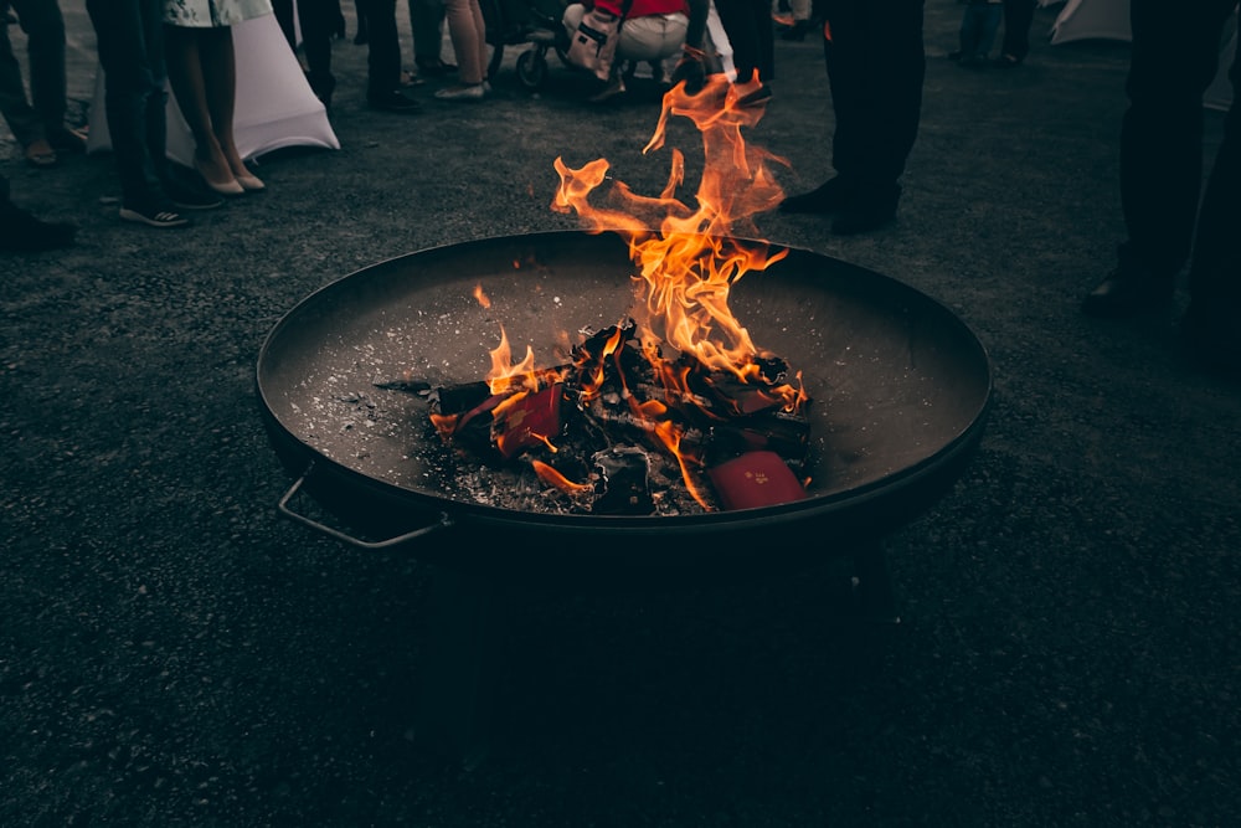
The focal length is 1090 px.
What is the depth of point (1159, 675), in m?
1.196
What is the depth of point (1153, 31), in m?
1.736
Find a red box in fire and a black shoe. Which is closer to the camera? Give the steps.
Red box in fire: at (756, 482), depth ≈ 111.1 cm
Black shoe: at (1127, 294), depth ≈ 196.3 cm
Compare the depths: 111.1 < 196.3
Answer: red box in fire
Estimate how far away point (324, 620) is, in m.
1.268
